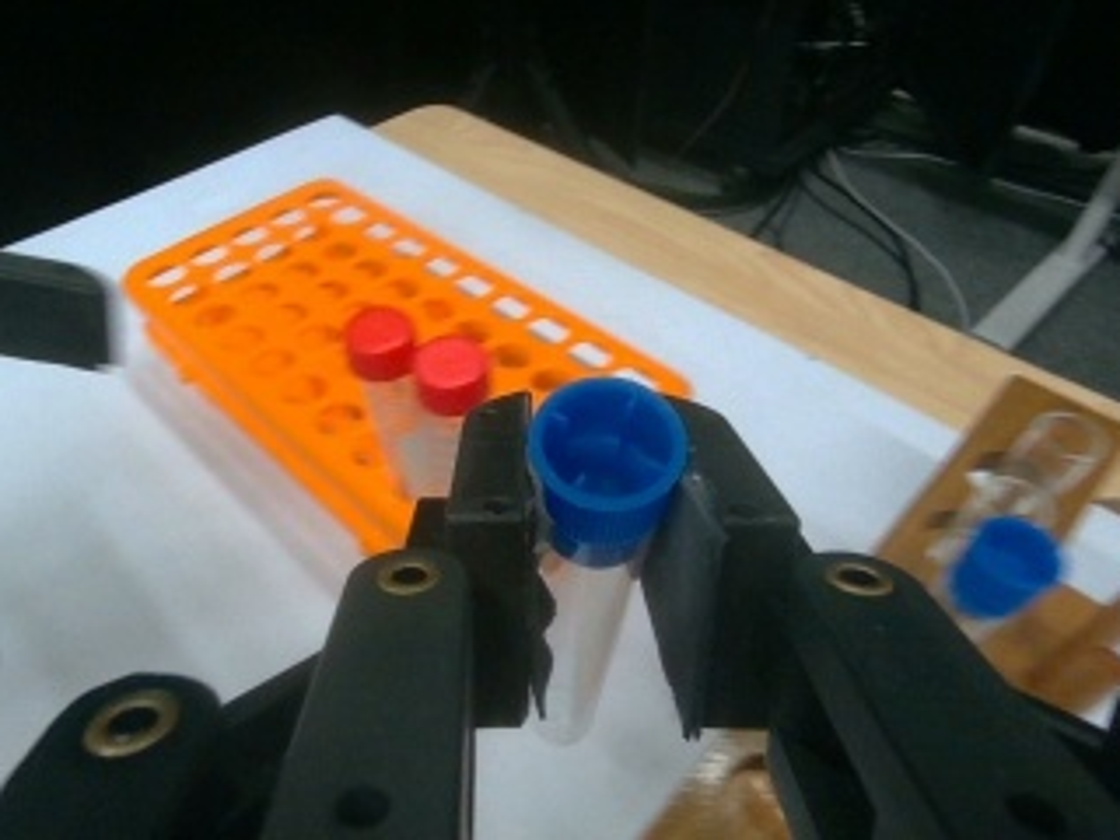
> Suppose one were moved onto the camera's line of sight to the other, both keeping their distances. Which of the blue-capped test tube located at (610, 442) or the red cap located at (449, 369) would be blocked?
the red cap
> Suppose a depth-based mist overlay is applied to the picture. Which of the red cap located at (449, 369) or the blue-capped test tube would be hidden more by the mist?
the red cap
